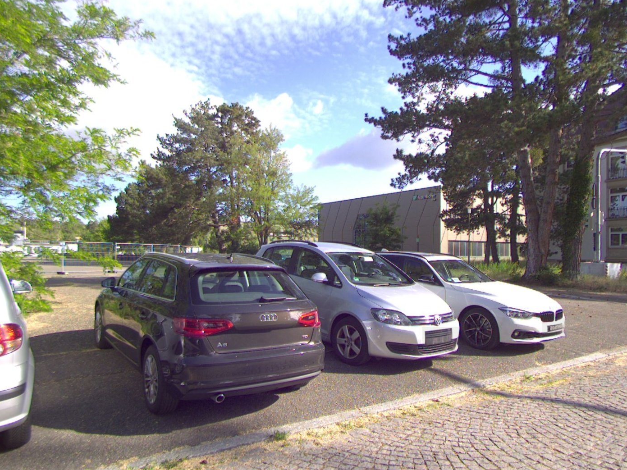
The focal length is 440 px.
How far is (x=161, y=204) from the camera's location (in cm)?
4538

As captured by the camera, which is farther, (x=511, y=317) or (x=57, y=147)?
(x=57, y=147)

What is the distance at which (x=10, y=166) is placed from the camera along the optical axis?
703 centimetres

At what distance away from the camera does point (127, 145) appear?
10.9m

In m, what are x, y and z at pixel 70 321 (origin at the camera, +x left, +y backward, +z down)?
(4.34, -7.67, 1.48)

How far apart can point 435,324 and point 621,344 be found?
4388 mm

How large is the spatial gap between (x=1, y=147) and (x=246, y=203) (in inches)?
1588

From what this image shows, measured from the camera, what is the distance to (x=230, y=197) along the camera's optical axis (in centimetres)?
4480

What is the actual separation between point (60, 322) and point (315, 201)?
39684 millimetres

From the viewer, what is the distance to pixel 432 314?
596cm

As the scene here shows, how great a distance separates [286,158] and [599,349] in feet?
134

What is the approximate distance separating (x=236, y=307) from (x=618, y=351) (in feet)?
22.6

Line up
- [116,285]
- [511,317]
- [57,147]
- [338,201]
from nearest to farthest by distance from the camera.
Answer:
1. [116,285]
2. [511,317]
3. [57,147]
4. [338,201]

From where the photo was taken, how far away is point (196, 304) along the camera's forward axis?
3.76m

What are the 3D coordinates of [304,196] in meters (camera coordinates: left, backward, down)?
(1.05, -46.49, -3.84)

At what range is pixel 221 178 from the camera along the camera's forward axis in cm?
5817

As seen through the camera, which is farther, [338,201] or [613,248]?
[338,201]

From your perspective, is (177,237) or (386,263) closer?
(386,263)

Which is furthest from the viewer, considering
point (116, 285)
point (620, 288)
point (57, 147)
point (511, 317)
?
point (620, 288)

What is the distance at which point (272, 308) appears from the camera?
392 cm

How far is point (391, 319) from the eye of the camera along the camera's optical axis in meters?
5.85

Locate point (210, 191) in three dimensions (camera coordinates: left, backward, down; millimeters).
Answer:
(12464, -53105, -5049)

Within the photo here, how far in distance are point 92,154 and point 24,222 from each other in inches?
97.2
